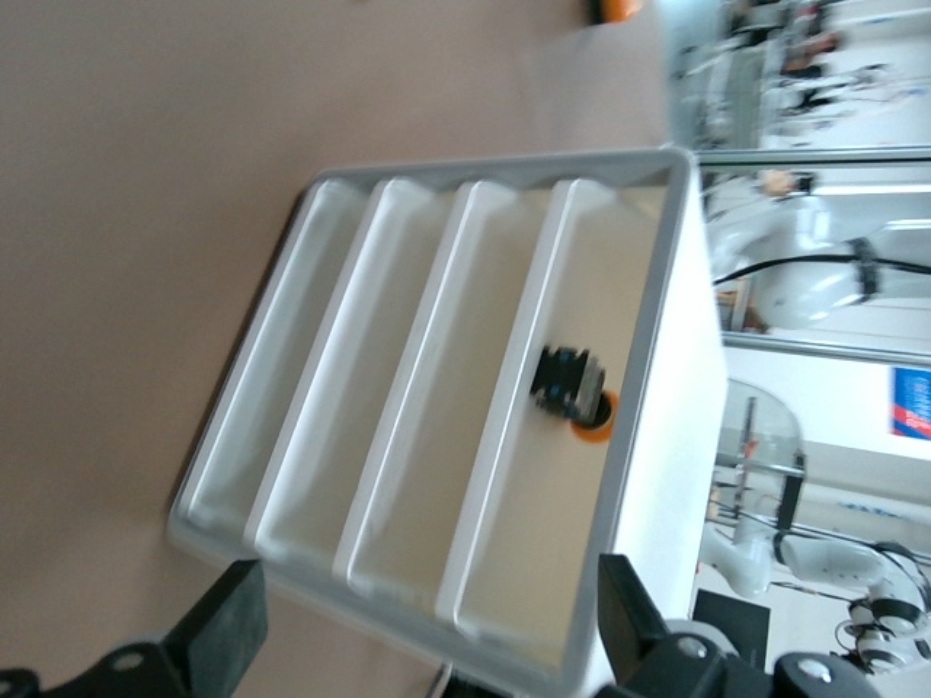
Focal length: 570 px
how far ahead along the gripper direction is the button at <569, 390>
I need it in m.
The remaining forward travel before the fingers are even with the button at <569, 390> is 0.154 meters.
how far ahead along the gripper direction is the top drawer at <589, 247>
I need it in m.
The remaining forward travel before the fingers are even with the top drawer at <589, 247> is 0.189 meters.
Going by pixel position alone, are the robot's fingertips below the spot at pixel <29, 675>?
No.
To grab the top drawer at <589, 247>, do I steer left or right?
To center on the top drawer at <589, 247>, the arm must translate right.
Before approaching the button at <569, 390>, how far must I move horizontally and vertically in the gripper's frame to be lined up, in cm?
The alignment correction needed for the button at <569, 390> in the tool frame is 6.5 centimeters to the right and 2.9 centimeters up.
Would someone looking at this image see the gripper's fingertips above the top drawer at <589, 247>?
No.
